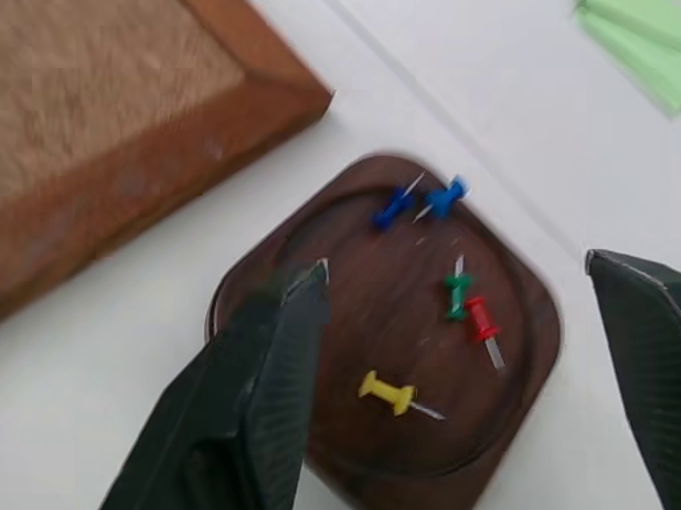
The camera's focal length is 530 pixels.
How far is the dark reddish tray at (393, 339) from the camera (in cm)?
16.3
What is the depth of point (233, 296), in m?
0.14
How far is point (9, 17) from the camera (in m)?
0.14
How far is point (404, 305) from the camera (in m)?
0.16
